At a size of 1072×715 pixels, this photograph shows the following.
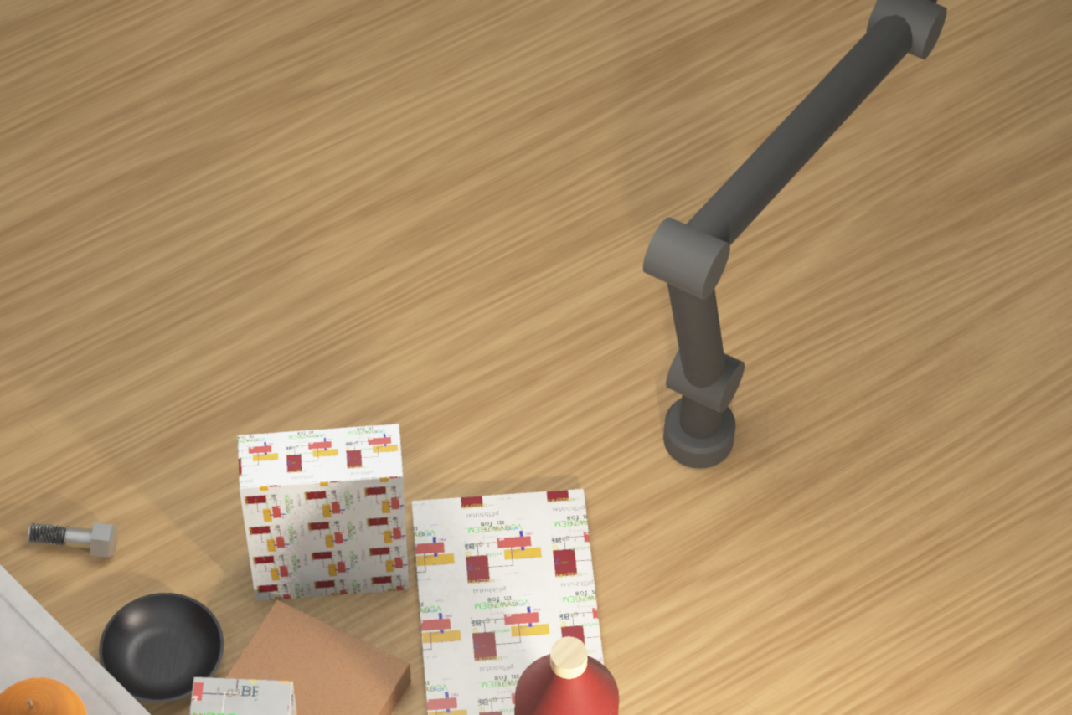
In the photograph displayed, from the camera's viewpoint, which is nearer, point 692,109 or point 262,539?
point 262,539

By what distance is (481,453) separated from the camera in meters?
2.799

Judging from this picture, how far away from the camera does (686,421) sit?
2756 millimetres

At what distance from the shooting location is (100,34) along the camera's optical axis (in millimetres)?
3095

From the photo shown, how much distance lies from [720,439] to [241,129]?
641 millimetres

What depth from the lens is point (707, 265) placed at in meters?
2.421

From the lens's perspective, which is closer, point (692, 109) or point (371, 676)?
point (371, 676)

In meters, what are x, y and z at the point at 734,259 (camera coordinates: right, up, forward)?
(0.205, 0.100, 2.934)

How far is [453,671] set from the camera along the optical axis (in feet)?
8.685

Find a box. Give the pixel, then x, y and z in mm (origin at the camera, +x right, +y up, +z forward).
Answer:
(322,666), at (-196, -284, 2622)

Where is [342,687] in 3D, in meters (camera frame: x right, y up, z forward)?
(-0.178, -0.303, 2.610)

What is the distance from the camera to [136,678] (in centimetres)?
265.0

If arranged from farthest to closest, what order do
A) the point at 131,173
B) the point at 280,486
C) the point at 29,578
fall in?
the point at 131,173 > the point at 29,578 > the point at 280,486

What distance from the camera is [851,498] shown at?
2.774 meters

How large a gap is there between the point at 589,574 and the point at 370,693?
0.247 m

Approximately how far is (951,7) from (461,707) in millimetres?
1015

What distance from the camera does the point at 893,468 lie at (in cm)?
279.4

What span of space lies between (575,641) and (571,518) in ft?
1.372
